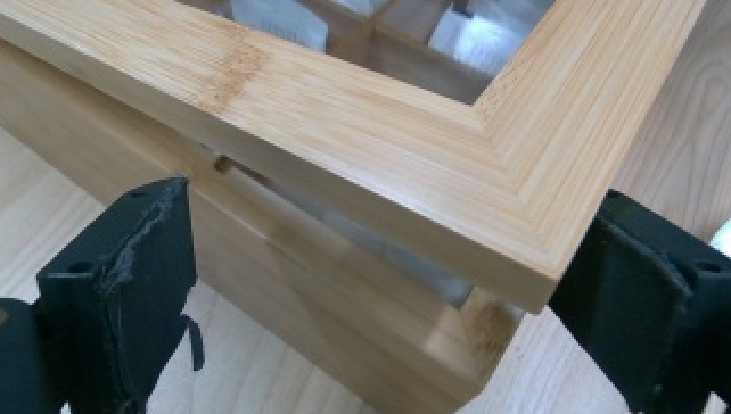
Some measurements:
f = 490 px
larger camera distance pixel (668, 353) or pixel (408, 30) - pixel (408, 30)
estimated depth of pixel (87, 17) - 100 millimeters
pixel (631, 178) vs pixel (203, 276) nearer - pixel (203, 276)
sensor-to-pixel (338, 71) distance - 86 millimeters
